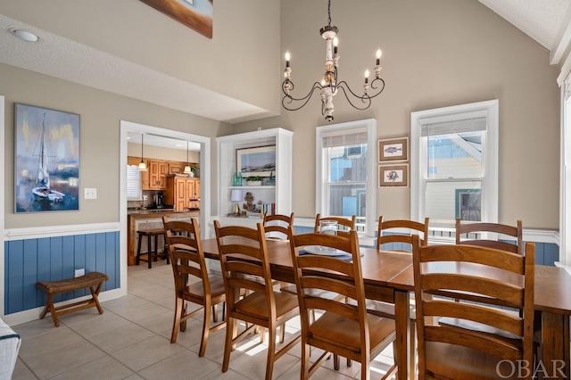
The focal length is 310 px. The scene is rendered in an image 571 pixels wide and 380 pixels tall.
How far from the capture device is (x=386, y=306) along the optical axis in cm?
234

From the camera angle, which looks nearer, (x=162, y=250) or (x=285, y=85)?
(x=285, y=85)

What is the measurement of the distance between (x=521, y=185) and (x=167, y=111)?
436 centimetres

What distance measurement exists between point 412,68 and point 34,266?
4.65 metres

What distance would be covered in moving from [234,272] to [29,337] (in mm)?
2103

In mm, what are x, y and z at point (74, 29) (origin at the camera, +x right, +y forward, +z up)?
(-1745, 2586, 1324)

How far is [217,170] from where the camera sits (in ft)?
17.0

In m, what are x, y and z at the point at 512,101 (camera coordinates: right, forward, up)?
(2.23, 3.06, 0.87)

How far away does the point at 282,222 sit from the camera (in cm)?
472

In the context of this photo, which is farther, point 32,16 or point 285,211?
point 285,211

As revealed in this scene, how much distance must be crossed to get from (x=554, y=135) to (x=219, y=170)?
167 inches

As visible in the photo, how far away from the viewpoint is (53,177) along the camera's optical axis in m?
3.34

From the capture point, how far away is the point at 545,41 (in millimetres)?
2812

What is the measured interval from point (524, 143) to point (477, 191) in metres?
0.61

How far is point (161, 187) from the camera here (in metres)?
9.29

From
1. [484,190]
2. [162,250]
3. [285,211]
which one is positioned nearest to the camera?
[484,190]

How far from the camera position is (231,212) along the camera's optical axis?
534cm

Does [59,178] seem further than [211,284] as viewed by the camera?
Yes

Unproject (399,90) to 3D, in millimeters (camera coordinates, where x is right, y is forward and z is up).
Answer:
(1352, 3717, 1183)

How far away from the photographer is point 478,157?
3295 millimetres

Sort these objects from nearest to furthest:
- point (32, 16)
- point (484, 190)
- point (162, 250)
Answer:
point (32, 16) → point (484, 190) → point (162, 250)

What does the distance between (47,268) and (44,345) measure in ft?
3.15

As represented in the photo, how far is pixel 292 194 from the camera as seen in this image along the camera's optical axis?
4.62 meters
